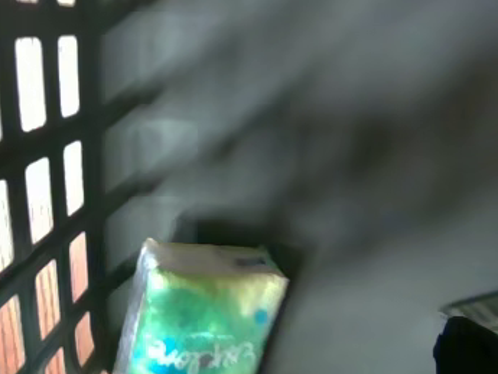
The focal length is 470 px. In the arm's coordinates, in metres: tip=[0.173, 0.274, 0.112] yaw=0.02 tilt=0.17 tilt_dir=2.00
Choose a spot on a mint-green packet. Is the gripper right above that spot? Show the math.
Mint-green packet: pixel (208, 288)
Spot straight below the gripper: (216, 194)
Gap right in the picture: about 0.000 m
Gap up in the picture: about -0.022 m
Picture right, in the arm's axes = (cos(yaw), sin(yaw)) = (cos(0.02), sin(0.02)) = (1.000, 0.020)
Picture up, in the arm's axes = (-sin(yaw), cos(yaw)) = (-0.020, 1.000)
Move = gap right * picture right + gap up * picture up = 0.000 * (1.000, 0.020) + (-0.022) * (-0.020, 1.000) = (0.000, -0.022) m
Goal = tip + move = (0.173, 0.274) + (0.000, -0.022) = (0.173, 0.252) m
Length of the move = sqrt(0.000^2 + (-0.022)^2) = 0.022 m
Lined up (within 0.02 m)? 0.022 >= 0.02, so no
